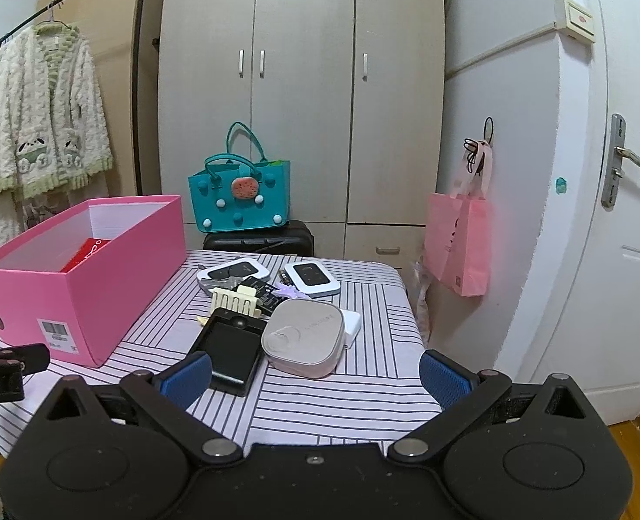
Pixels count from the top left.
| which nearer the teal tote bag at (239, 197) or the pink bag at (461, 245) | The pink bag |
| real distance the teal tote bag at (239, 197) to point (96, 281) | 72.4 centimeters |
| range the black case at (231, 347) to the pink bag at (461, 245) | 71.6 centimeters |
| camera proximity the black case at (231, 347) vs point (503, 116) | The black case at (231, 347) |
| sensor-to-point (411, 193) distance | 121.2 centimeters |
| real distance point (411, 193) to point (263, 73) | 71.7 centimeters |
| far object point (263, 73) vs point (96, 281) | Point (263, 73) |
| camera-nearest of point (457, 80) and point (335, 294) | Point (335, 294) |
